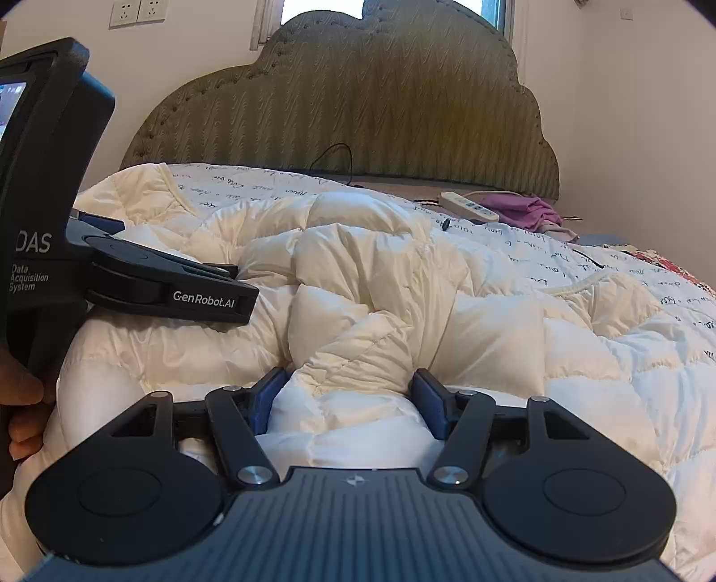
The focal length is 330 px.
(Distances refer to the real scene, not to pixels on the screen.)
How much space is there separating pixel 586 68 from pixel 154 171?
2335mm

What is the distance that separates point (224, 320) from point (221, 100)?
89.3 centimetres

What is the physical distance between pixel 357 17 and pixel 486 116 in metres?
0.70

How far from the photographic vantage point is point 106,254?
0.318 feet

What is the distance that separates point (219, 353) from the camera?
129 mm

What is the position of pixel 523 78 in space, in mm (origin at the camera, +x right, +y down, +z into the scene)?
(825, -1083, 1209)

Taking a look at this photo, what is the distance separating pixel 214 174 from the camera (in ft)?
1.88

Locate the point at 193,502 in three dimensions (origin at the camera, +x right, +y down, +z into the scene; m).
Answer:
(-0.028, 0.035, 0.045)

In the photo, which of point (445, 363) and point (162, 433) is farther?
point (445, 363)

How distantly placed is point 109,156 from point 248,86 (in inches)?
17.65

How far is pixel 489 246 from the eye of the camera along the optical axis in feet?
1.42

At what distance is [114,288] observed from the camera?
10.1cm

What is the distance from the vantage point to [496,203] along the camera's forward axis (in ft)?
2.80

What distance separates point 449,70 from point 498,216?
708 millimetres

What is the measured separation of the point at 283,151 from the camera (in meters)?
0.91

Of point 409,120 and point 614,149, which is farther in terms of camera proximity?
point 614,149

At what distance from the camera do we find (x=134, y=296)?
4.22 inches

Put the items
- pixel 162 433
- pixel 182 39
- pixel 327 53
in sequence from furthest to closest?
1. pixel 327 53
2. pixel 182 39
3. pixel 162 433

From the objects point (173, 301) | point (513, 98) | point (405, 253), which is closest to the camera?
point (173, 301)

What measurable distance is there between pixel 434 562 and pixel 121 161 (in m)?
1.05

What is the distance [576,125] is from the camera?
1.51m

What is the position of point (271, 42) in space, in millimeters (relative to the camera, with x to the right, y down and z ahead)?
(-239, -744, 733)

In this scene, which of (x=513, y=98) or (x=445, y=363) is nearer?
(x=445, y=363)
